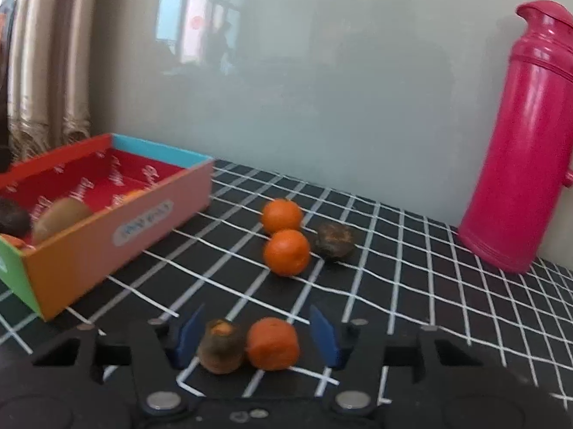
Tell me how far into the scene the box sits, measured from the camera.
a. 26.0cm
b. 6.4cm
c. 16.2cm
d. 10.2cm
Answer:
a. 26.0cm
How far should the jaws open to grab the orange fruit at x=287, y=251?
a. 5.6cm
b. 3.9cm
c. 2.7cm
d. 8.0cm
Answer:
b. 3.9cm
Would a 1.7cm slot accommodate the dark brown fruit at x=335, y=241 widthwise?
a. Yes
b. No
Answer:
b. No
